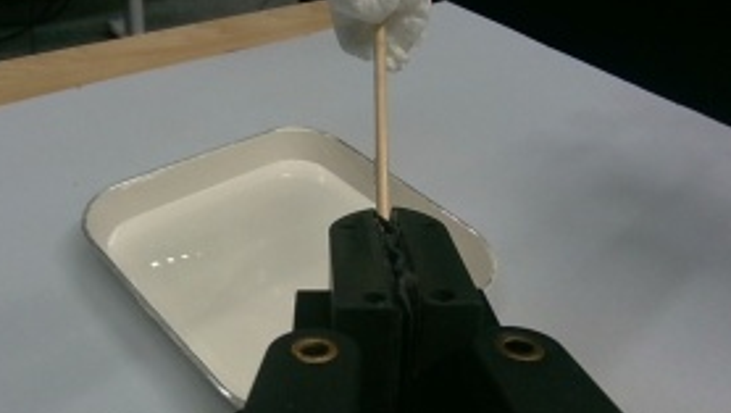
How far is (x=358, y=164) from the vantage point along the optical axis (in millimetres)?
320

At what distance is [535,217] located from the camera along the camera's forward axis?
0.337 meters

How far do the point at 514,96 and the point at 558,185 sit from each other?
4.66 inches

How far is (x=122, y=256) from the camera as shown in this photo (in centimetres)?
25.1

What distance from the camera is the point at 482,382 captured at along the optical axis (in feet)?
0.227

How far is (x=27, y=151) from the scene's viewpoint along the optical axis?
0.981ft

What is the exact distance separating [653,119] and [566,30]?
463 mm

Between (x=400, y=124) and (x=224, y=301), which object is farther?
(x=400, y=124)

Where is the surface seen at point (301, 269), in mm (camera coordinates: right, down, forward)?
(-31, 30, 266)

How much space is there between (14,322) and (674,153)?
43.0 centimetres

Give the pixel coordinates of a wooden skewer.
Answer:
(382, 135)

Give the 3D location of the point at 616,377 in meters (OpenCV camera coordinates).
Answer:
(0.109, 0.075, 0.252)

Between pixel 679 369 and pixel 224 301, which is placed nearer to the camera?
pixel 224 301

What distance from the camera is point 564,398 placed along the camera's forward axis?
63 mm

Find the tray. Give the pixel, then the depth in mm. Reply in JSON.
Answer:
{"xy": [164, 193], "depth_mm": 280}

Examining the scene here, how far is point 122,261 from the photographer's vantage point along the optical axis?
248mm

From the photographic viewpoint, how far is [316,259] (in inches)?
10.75

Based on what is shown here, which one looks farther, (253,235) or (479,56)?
(479,56)

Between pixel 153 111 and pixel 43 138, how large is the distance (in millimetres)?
67
